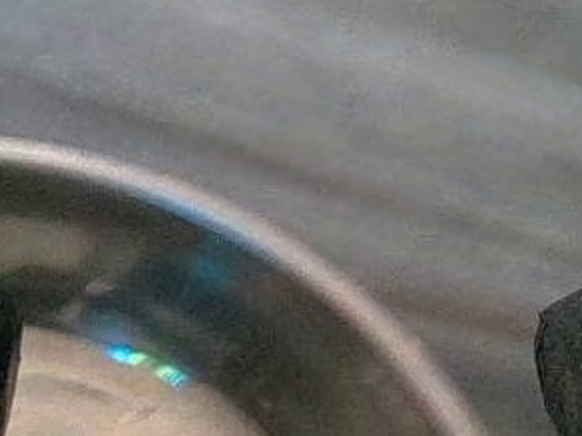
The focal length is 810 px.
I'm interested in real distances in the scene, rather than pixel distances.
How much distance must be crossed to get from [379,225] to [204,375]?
65mm

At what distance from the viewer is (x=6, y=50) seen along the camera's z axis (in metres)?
0.189

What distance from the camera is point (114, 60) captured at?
20.1 centimetres

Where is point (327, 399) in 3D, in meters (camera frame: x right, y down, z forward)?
(0.006, 0.032, 0.140)

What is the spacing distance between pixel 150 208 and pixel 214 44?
9.8cm

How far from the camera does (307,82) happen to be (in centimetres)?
22.4

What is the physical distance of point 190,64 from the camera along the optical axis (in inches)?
8.30

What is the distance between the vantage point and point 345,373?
14.5cm

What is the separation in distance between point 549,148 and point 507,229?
48 millimetres

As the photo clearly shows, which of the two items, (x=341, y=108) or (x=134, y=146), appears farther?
(x=341, y=108)

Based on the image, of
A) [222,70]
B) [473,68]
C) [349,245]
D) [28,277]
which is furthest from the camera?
[473,68]

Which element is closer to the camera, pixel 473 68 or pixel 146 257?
pixel 146 257

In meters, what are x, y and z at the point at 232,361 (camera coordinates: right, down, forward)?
(-0.010, 0.025, 0.138)

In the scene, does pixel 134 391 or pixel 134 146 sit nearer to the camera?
pixel 134 391

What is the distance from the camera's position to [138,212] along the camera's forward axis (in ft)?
0.444

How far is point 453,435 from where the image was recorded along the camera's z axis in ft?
0.466

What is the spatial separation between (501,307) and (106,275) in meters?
0.088

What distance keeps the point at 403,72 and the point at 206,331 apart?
0.134 metres

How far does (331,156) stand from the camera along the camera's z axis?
0.663ft

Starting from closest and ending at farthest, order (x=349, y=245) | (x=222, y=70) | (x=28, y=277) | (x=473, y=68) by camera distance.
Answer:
(x=28, y=277)
(x=349, y=245)
(x=222, y=70)
(x=473, y=68)

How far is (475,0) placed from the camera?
0.997ft

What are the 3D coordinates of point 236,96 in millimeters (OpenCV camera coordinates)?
(-14, -31, 207)

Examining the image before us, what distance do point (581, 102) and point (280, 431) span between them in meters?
0.181
